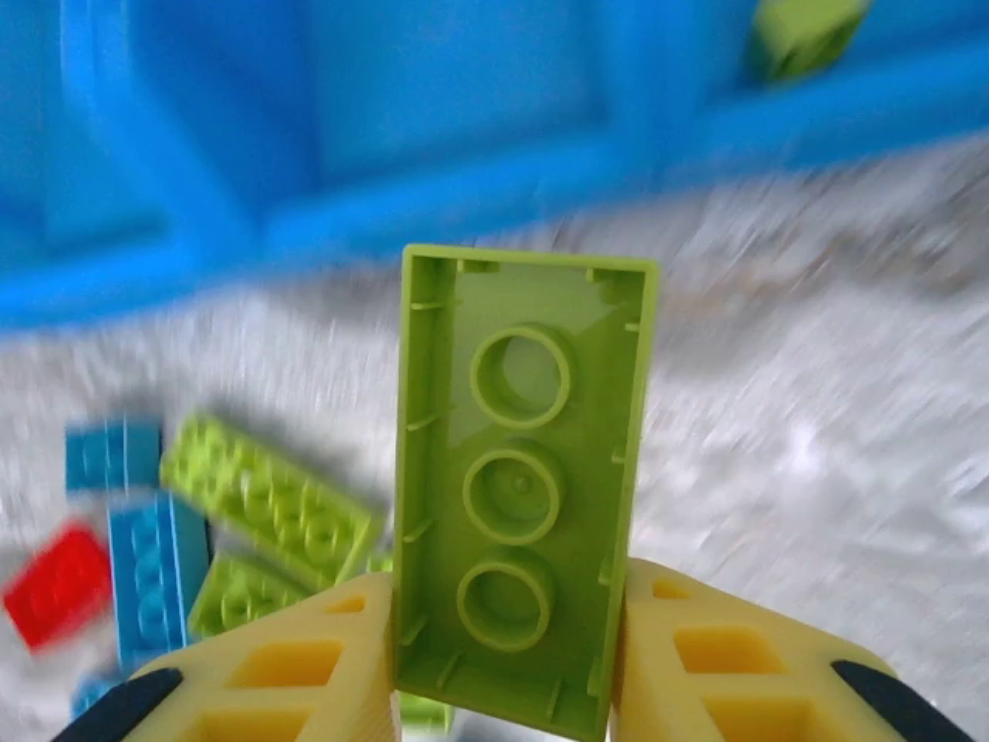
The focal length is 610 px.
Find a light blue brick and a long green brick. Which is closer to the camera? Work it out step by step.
Light blue brick: at (159, 552), depth ≈ 24.6 cm
Long green brick: at (527, 347), depth ≈ 8.3 cm
Depths: 8.3 < 24.6
Closer to the camera: long green brick
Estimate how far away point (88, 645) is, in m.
0.27
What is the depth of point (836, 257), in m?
0.23
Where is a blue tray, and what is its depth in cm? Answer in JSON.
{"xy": [204, 142], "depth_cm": 19.2}
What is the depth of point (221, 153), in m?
0.20
